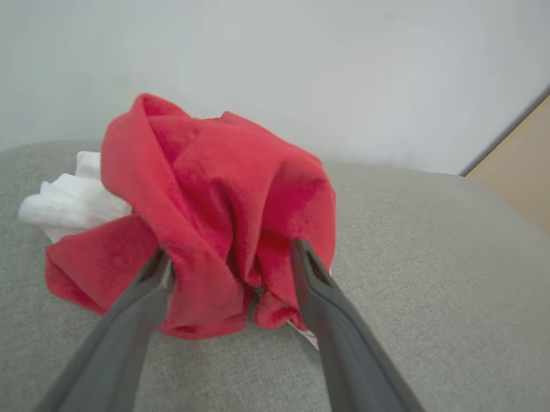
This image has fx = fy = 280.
Prompt: How much farther than the grey seat at (446, 274) is the point at (444, 27) from the camera?
Response: Around 0.254 meters

Prompt: How far into the scene is the point at (107, 54), counting from the camera?
Response: Around 0.312 meters

Prompt: What distance separates the point at (202, 105) from the camera?
Response: Around 0.413 meters

Prompt: For this photo, is the point at (258, 47) or the point at (63, 126) closer to the camera?
Response: The point at (63, 126)

Prompt: Give me the range from the camera to the point at (362, 226).
Response: Around 0.276 meters

Prompt: Please tell me the depth of the point at (498, 331) as seen from the camera.
Response: Around 0.232 meters

Prompt: Next, the distance between the point at (498, 331) and the grey seat at (446, 274).
Response: Around 0.057 meters

